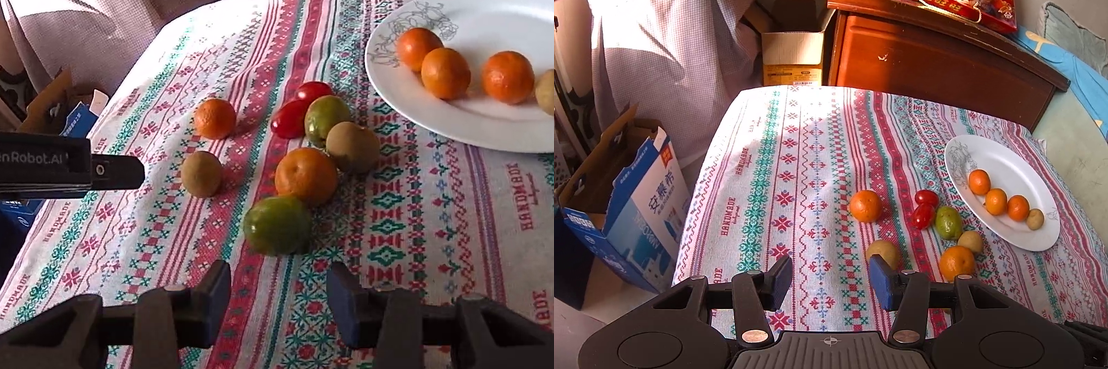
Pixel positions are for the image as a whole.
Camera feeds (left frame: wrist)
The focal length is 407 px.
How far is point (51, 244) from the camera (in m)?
0.266
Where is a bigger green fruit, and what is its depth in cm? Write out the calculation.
Pixel: (277, 225)
Opposite edges: (241, 226), (312, 226)
Size in pixels = 312 - 241 = 71 px
Real size ≈ 3.4 cm
Depth = focal length * real size / size in pixels = 407 * 3.4 / 71 = 19.5 cm
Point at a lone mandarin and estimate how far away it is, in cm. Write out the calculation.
Pixel: (215, 118)
Opposite edges: (193, 113), (236, 125)
Size in pixels = sqrt((236 - 193)^2 + (125 - 113)^2) = 45 px
Real size ≈ 3.1 cm
Depth = focal length * real size / size in pixels = 407 * 3.1 / 45 = 28.0 cm
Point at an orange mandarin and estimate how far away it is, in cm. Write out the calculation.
Pixel: (306, 175)
Opposite edges: (278, 163), (336, 189)
Size in pixels = sqrt((336 - 278)^2 + (189 - 163)^2) = 64 px
Real size ≈ 3.3 cm
Depth = focal length * real size / size in pixels = 407 * 3.3 / 64 = 21.0 cm
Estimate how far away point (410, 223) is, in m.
0.187
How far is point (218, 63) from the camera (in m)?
0.368
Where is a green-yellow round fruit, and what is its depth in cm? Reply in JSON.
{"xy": [327, 119], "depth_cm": 23.0}
